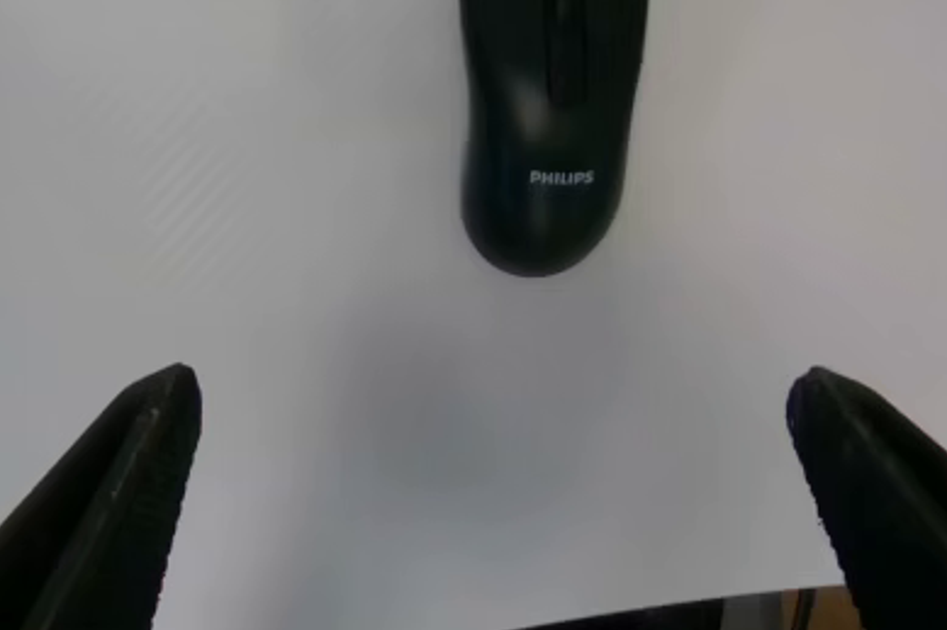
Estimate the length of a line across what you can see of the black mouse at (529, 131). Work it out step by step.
Actual size ≈ 4.9 cm
Endpoints: (471, 131), (626, 131)
Size in the image = 626 − 471 = 155 px
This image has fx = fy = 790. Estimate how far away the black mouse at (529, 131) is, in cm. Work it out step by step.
Depth = focal length × actual size ÷ size in the image = 790 × 4.9 ÷ 155 = 25.0 cm
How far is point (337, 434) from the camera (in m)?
0.306
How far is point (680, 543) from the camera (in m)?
0.341
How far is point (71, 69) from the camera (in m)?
0.253
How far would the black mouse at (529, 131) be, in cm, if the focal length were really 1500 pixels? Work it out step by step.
Depth = focal length × actual size ÷ size in the image = 1500 × 4.9 ÷ 155 = 47.4 cm
